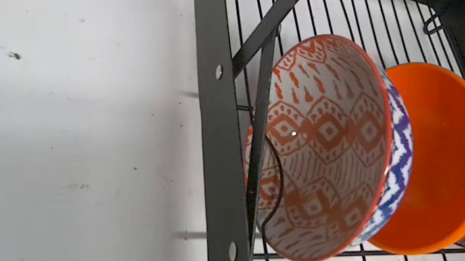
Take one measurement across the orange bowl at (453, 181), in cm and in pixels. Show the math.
Actual span ≈ 10.1 cm
Edges: (430, 252), (448, 70)
Span in pixels = √((448 - 430)² + (252 - 70)²) = 183 px
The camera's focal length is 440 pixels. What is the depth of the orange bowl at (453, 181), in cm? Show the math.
Depth = focal length × actual span / span in pixels = 440 × 10.1 / 183 = 24.3 cm
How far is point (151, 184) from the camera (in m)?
0.268
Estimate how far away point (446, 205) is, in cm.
25.7
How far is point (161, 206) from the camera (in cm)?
26.5
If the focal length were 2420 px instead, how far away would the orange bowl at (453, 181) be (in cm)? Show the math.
Depth = focal length × actual span / span in pixels = 2420 × 10.1 / 183 = 133.6 cm
